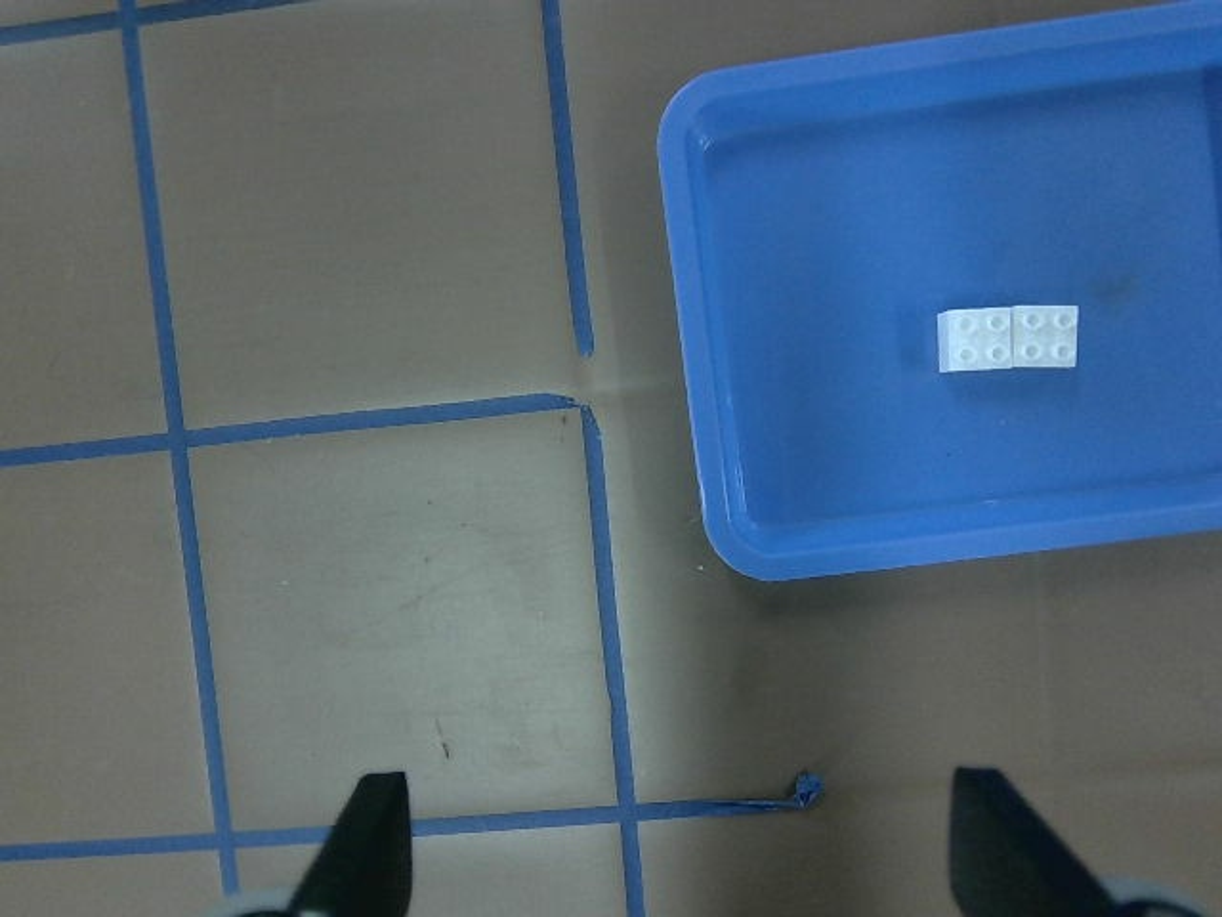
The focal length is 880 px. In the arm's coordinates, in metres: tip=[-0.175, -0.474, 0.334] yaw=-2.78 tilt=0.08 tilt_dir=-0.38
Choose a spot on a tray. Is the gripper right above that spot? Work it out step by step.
Tray: pixel (919, 554)
Going straight down, the gripper lands at: (676, 533)
Error right in the image ~ 0.125 m
Error up in the image ~ -0.008 m
Image right, in the arm's axes = (cos(yaw), sin(yaw)) = (cos(-2.78), sin(-2.78)) = (-0.935, -0.354)
Image up, in the arm's axes = (-sin(yaw), cos(yaw)) = (0.354, -0.935)
Move = error right * image right + error up * image up = 0.125 * (-0.935, -0.354) + (-0.008) * (0.354, -0.935) = (-0.120, -0.037) m
Goal = tip + move = (-0.175, -0.474) + (-0.120, -0.037) = (-0.295, -0.511) m
Distance to move = sqrt((-0.120)**2 + (-0.037)**2) = 0.126 m
Lined up (within 0.02 m)? 0.126 >= 0.02, so no
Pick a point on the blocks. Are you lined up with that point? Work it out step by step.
Blocks: pixel (1007, 339)
Going straight down, the gripper lands at: (676, 533)
Error right in the image ~ 0.173 m
Error up in the image ~ 0.104 m
Image right, in the arm's axes = (cos(yaw), sin(yaw)) = (cos(-2.78), sin(-2.78)) = (-0.935, -0.354)
Image up, in the arm's axes = (-sin(yaw), cos(yaw)) = (0.354, -0.935)
Move = error right * image right + error up * image up = 0.173 * (-0.935, -0.354) + 0.104 * (0.354, -0.935) = (-0.125, -0.158) m
Goal = tip + move = (-0.175, -0.474) + (-0.125, -0.158) = (-0.300, -0.632) m
Distance to move = sqrt((-0.125)**2 + (-0.158)**2) = 0.201 m
Lined up (within 0.02 m)? 0.201 >= 0.02, so no
